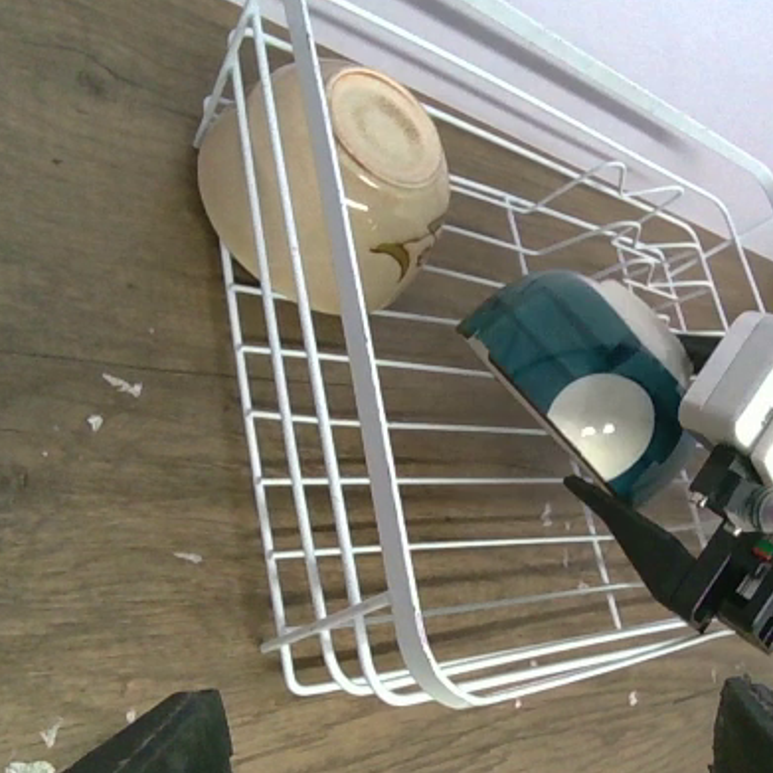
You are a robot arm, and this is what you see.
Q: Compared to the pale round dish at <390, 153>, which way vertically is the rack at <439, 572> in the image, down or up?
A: Down
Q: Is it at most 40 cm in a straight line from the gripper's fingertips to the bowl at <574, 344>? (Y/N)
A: Y
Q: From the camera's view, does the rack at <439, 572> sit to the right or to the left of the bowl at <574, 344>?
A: Left
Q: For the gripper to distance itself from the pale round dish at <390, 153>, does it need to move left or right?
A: Right
